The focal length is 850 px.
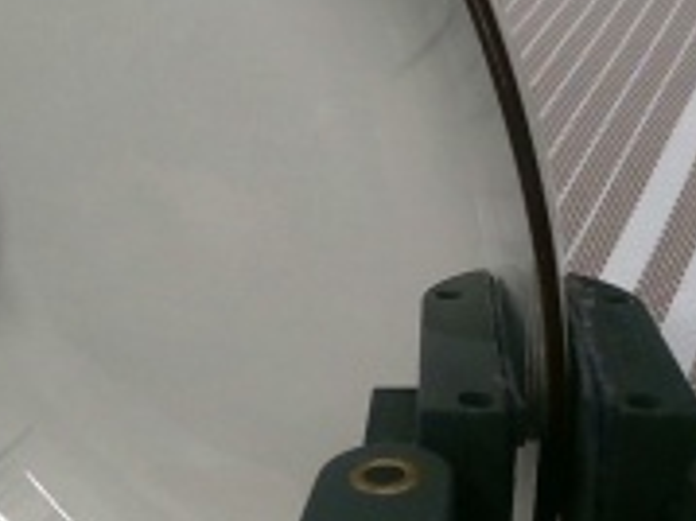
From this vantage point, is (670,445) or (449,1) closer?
(670,445)

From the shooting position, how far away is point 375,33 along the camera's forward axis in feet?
0.371

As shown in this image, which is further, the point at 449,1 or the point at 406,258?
the point at 406,258

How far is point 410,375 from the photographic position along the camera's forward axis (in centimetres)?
13.1

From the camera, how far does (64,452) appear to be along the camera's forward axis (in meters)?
0.188

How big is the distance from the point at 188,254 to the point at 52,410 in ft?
0.173

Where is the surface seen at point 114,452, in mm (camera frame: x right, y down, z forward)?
(-49, 41, 184)

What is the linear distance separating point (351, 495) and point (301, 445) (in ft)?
0.296

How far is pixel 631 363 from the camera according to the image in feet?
0.269

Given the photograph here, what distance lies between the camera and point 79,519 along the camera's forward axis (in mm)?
183

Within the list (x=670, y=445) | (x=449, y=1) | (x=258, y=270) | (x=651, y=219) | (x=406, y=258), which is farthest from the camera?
(x=651, y=219)

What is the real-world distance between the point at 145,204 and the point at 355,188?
56mm

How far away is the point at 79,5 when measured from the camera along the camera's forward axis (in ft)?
0.529

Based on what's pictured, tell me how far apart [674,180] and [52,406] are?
0.188m

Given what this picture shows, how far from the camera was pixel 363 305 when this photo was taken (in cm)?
13.7

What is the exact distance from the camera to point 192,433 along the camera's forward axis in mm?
174

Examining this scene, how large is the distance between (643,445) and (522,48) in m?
0.301

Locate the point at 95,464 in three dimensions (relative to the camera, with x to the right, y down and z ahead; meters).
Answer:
(-0.053, 0.044, 0.185)

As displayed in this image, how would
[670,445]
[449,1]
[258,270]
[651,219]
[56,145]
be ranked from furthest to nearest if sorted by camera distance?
[651,219], [56,145], [258,270], [449,1], [670,445]

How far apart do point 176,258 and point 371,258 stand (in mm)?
51

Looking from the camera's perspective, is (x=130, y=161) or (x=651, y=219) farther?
(x=651, y=219)

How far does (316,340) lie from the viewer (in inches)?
5.83

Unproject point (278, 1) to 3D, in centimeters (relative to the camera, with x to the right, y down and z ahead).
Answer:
(-0.9, -3.7, 12.6)
